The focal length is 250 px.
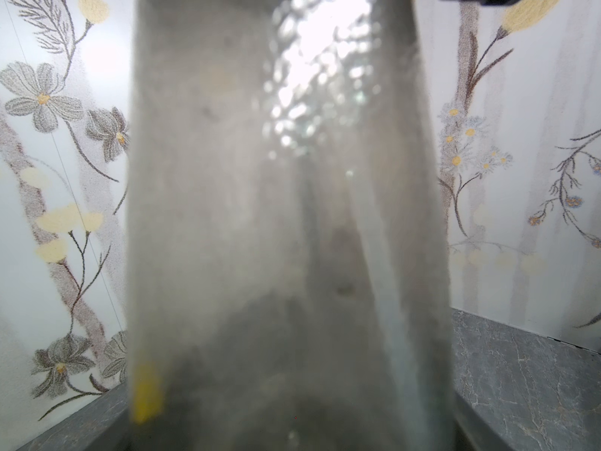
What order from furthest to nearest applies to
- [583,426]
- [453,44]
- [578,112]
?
[453,44], [578,112], [583,426]

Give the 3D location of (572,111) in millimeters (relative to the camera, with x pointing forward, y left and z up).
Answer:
(452, -498, 196)

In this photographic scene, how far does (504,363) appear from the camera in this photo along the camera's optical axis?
0.457 metres

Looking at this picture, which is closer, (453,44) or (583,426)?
(583,426)

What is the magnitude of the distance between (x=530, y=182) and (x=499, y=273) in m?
0.198

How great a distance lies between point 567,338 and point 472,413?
714mm

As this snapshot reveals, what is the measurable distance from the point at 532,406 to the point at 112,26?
0.942 meters

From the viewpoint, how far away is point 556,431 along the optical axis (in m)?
0.354

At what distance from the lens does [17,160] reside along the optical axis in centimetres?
40.5

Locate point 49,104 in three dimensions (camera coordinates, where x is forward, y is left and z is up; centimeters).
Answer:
(42.3, 42.2, 19.1)

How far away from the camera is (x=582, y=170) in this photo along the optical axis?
46.2 cm

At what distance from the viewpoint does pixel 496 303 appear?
0.592m

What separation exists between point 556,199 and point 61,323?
0.968 metres

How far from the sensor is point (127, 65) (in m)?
0.495

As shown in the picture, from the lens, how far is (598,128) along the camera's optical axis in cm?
43.9

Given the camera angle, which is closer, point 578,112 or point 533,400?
point 533,400

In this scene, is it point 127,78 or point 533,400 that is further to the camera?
point 127,78

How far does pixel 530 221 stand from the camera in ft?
1.710

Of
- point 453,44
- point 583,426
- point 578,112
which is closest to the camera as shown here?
point 583,426

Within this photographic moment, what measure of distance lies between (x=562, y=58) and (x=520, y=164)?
17.8cm

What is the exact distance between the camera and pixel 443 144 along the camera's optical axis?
0.583 meters

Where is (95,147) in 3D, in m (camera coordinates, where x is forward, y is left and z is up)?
(0.475, 0.386, 0.138)

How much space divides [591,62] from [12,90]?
0.955 meters
